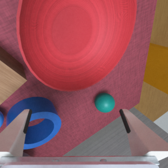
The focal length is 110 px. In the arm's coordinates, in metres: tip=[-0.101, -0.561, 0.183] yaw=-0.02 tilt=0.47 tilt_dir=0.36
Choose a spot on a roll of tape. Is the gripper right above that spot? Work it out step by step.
Roll of tape: pixel (39, 111)
Going straight down, the gripper lands at: (49, 71)
Error right in the image ~ -0.034 m
Error up in the image ~ -0.066 m
Image right, in the arm's axes = (cos(yaw), sin(yaw)) = (cos(-0.02), sin(-0.02)) = (1.000, -0.020)
Image up, in the arm's axes = (-sin(yaw), cos(yaw)) = (0.020, 1.000)
Move = error right * image right + error up * image up = -0.034 * (1.000, -0.020) + (-0.066) * (0.020, 1.000) = (-0.035, -0.065) m
Target = tip + move = (-0.101, -0.561) + (-0.035, -0.065) = (-0.136, -0.626) m
Length of the move = sqrt((-0.035)**2 + (-0.065)**2) = 0.074 m
Lined up (within 0.02 m)? 0.074 >= 0.02, so no
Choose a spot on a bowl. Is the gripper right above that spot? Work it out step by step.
Bowl: pixel (73, 39)
Going straight down, the gripper lands at: (49, 71)
Error right in the image ~ 0.059 m
Error up in the image ~ 0.046 m
Image right, in the arm's axes = (cos(yaw), sin(yaw)) = (cos(-0.02), sin(-0.02)) = (1.000, -0.020)
Image up, in the arm's axes = (-sin(yaw), cos(yaw)) = (0.020, 1.000)
Move = error right * image right + error up * image up = 0.059 * (1.000, -0.020) + 0.046 * (0.020, 1.000) = (0.060, 0.045) m
Target = tip + move = (-0.101, -0.561) + (0.060, 0.045) = (-0.041, -0.516) m
Length of the move = sqrt(0.060**2 + 0.045**2) = 0.075 m
Lined up (within 0.02 m)? 0.075 >= 0.02, so no
